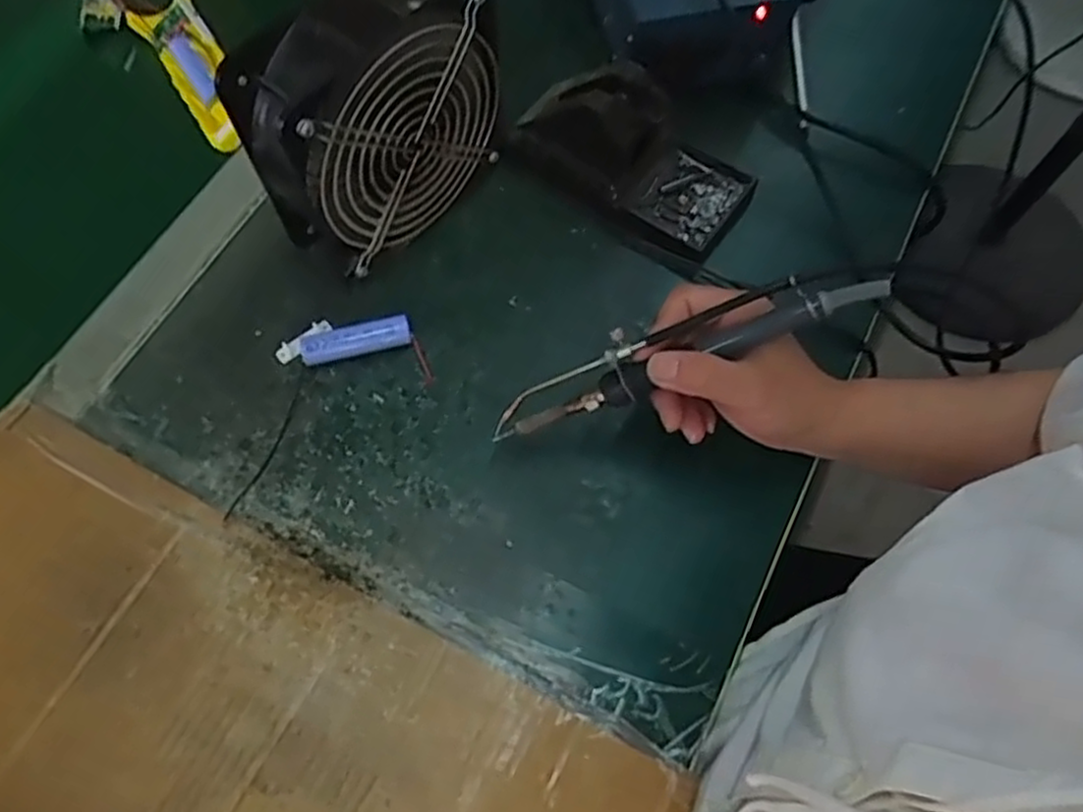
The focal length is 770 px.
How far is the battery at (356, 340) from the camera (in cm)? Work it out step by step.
Edge pixels: (300, 352), (410, 328)
Physical size: about 7.0 cm
Size in pixels = sqrt((410 - 300)^2 + (352 - 328)^2) = 113 px
Distance from the camera = focal length * physical size / size in pixels = 770 * 7.0 / 113 = 47.7 cm
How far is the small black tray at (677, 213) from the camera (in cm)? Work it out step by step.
Edge pixels: (723, 162), (649, 255)
Physical size: about 8.1 cm
Size in pixels = sqrt((723 - 649)^2 + (255 - 162)^2) = 119 px
Distance from the camera = focal length * physical size / size in pixels = 770 * 8.1 / 119 = 52.4 cm
